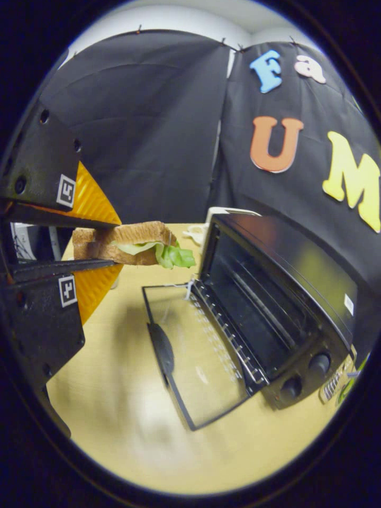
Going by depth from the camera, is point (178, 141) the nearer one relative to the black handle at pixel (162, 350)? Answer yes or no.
no
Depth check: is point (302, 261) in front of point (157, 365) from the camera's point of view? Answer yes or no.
yes
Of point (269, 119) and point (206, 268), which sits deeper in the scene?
point (269, 119)
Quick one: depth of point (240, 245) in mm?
247
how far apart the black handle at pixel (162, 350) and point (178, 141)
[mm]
911
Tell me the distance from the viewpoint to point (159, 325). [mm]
310
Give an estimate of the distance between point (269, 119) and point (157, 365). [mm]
986
